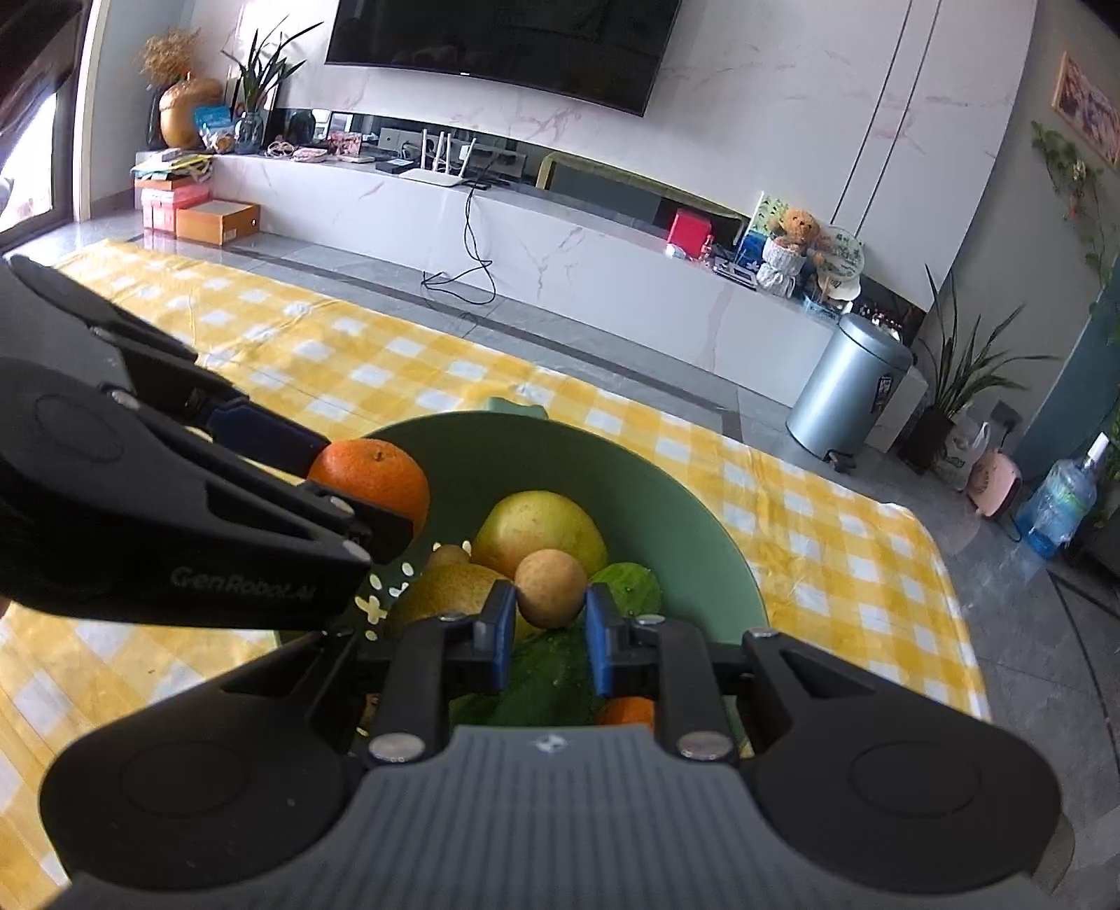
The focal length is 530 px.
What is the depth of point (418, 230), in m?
1.573
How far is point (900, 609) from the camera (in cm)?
35.0
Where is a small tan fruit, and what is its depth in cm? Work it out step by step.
Location: (551, 589)
Endpoints: (540, 628), (558, 549)
Apparent size = √((558 - 540)² + (628 - 549)²) = 81 px
Real size ≈ 2.3 cm
Distance from the camera = focal length · real size / apparent size = 530 · 2.3 / 81 = 15.0 cm
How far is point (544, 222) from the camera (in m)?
1.483
